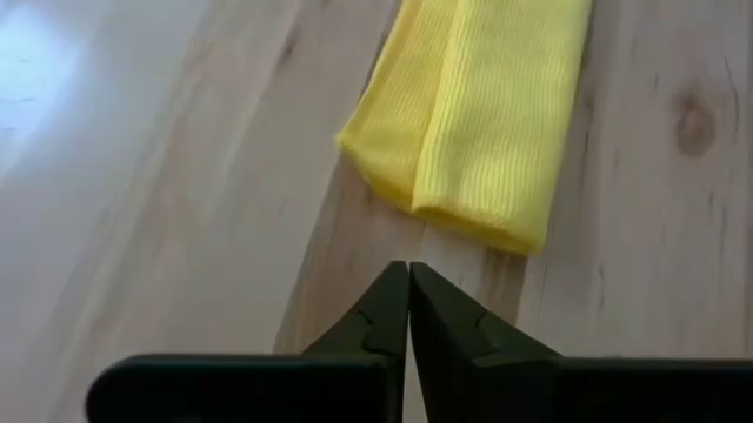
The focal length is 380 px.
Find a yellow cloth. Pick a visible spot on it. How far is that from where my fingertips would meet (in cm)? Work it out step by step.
Where the fingertips would meet: at (414, 282), depth ≈ 11.0 cm
Yellow cloth: at (451, 139), depth ≈ 14.5 cm
Ahead = object depth − fingertip depth = 14.5 − 11.0 = 3.5 cm
Right of the fingertips ≈ 1.7 cm
Down from the fingertips ≈ -4.8 cm
Total distance = √(ahead² + right² + down²) = √(3.5² + 1.7² + (-4.8)²) = 6.2 cm
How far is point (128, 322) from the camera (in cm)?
15.0
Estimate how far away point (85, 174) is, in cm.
16.5
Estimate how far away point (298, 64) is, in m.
0.183
